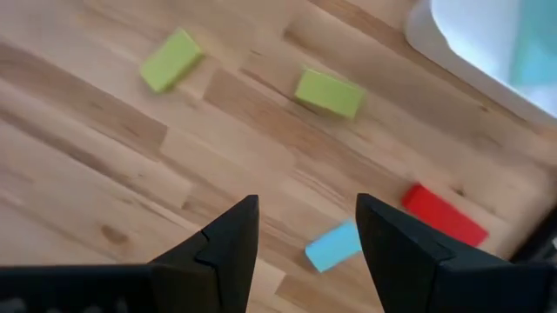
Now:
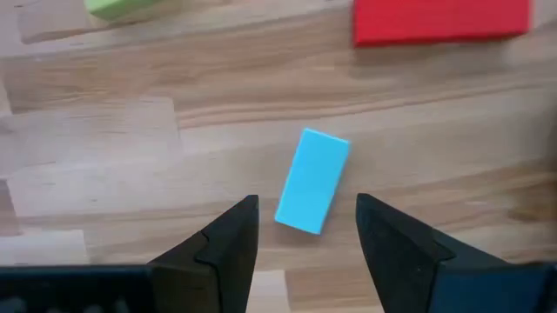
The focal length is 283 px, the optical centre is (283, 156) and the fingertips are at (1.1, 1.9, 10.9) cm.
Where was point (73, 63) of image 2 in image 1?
[259, 101]
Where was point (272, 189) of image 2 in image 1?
[312, 235]
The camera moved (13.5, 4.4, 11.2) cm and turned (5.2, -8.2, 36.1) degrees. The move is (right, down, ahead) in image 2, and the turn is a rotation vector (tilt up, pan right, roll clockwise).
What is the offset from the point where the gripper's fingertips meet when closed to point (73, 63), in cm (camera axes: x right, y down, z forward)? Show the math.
Match in image 1: (259, 101)
Lens distortion: small
Corrected for the turn = (259, 101) rotated by (-5.2, 8.2, -36.1) degrees = (278, 138)
Parallax in x = 278 − 73 = 205 px
Pixels from centre = 278 − 283 = -5 px
Depth = (focal length × move right − pixels from centre × move ahead) ÷ parallax = (283 × 13.5 − (-5) × 11.2) ÷ 205 = (3820.5 − (-56)) ÷ 205 = 3876.5 ÷ 205 = 18.9 cm
Right of the camera ≈ -14.3 cm
Down from the camera ≈ -6.4 cm
Offset = (right, down, depth) − fingertips = (-14.3, -6.4, 18.9) − (1.1, 1.9, 10.9) = (-15.4, -8.3, 8.0) cm
If I closed now, would that point be between the fingertips? no
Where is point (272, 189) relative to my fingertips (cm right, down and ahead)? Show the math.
Match in image 1: (312, 235)
Lens distortion: small
Corrected for the turn = (312, 235) rotated by (-5.2, 8.2, -36.1) degrees = (405, 218)
Parallax in x = 405 − 272 = 133 px
Pixels from centre = 405 − 283 = 122 px
Depth = (focal length × move right − pixels from centre × move ahead) ÷ parallax = (283 × 13.5 − 122 × 11.2) ÷ 133 = (3820.5 − 1366.4) ÷ 133 = 2454.1 ÷ 133 = 18.5 cm
Right of the camera = (x − centre x) × depth ÷ focal length = (272 − 283) × 18.5 ÷ 283 = -0.7 cm
Down from the camera = (y − centre y) × depth ÷ focal length = (189 − 156) × 18.5 ÷ 283 = 2.2 cm
Offset = (right, down, depth) − fingertips = (-0.7, 2.2, 18.5) − (1.1, 1.9, 10.9) = (-1.8, 0.3, 7.6) cm
If I closed now, would that point be between the fingertips? no
